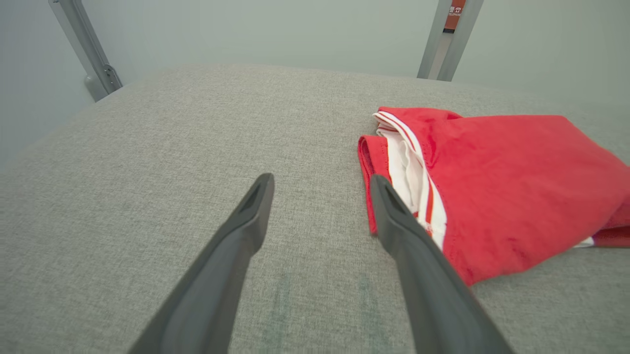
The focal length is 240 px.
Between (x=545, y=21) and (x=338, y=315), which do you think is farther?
(x=545, y=21)

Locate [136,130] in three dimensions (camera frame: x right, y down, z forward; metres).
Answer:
(-0.193, -0.041, 0.253)

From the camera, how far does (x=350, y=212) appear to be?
7.07 inches

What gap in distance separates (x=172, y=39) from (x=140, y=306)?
0.785 metres

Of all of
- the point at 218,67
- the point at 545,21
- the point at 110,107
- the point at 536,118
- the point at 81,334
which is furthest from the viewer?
the point at 545,21

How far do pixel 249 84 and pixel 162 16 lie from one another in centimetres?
54.8

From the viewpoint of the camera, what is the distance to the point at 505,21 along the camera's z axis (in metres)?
0.560

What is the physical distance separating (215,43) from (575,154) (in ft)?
2.575

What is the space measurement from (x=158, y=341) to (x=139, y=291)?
123mm

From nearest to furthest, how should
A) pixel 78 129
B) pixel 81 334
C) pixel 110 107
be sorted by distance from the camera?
pixel 81 334
pixel 78 129
pixel 110 107

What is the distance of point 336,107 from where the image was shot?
0.286 metres

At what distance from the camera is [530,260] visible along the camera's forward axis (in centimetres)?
12.7

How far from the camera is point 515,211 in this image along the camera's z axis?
146 mm

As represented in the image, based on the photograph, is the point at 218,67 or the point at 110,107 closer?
the point at 110,107

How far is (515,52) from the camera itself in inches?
23.62

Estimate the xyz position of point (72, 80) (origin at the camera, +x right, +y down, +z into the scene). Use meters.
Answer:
(-0.655, -0.235, 0.611)

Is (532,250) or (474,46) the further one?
(474,46)

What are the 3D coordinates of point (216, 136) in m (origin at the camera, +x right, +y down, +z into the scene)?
(-0.100, -0.032, 0.242)

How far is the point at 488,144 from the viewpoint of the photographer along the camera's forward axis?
19.2 centimetres

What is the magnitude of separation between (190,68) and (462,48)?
0.650 meters

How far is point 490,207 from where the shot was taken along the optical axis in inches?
6.00

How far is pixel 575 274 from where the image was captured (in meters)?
0.148

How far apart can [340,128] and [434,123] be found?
0.295 ft
